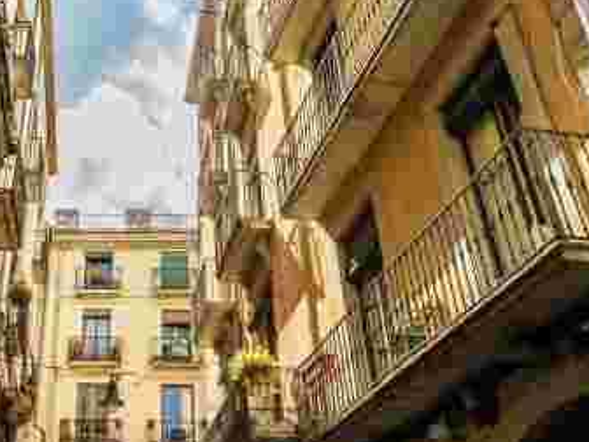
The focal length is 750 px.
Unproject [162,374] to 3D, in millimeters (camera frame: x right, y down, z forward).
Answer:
(-5579, 6375, 31313)

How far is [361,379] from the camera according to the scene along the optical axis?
906cm

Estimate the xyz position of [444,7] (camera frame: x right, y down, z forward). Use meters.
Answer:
(1.53, -2.26, 8.26)

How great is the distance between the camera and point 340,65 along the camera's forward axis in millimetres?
10346

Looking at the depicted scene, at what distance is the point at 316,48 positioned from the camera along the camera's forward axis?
42.0 feet

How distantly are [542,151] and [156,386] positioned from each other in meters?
26.8

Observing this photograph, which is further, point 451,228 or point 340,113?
point 340,113

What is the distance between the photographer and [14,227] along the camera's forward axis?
13.8 metres

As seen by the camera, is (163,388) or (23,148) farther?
(163,388)

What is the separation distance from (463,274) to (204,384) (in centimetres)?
2528

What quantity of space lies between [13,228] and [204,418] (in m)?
18.4

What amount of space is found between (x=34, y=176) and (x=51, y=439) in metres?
13.1

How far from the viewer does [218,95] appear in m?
18.7

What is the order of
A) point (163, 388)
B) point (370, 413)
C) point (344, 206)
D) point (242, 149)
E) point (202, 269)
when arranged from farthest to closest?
point (163, 388), point (202, 269), point (242, 149), point (344, 206), point (370, 413)

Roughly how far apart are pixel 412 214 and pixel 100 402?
2390 cm

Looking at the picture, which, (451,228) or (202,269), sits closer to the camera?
(451,228)

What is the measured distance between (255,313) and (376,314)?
20.3 feet

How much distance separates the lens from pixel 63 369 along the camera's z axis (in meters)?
30.7

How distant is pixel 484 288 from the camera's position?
273 inches

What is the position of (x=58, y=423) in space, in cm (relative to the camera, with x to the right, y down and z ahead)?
(-930, 799, 2903)

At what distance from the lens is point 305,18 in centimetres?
1232

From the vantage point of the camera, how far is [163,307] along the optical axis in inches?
1300

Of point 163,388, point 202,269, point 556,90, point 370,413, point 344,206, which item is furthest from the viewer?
point 163,388
